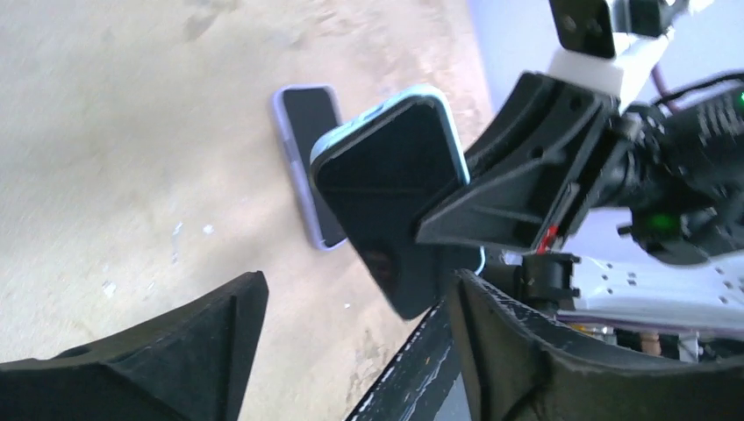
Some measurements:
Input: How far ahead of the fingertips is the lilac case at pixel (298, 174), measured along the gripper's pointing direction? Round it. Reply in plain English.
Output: About 17 cm.
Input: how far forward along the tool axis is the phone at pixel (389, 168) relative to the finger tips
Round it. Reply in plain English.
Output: The phone at pixel (389, 168): 6 cm.
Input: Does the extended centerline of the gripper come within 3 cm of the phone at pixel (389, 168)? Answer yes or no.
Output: Yes.
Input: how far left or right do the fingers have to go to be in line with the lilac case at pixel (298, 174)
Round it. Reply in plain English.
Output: I'd say 6 cm to the left.
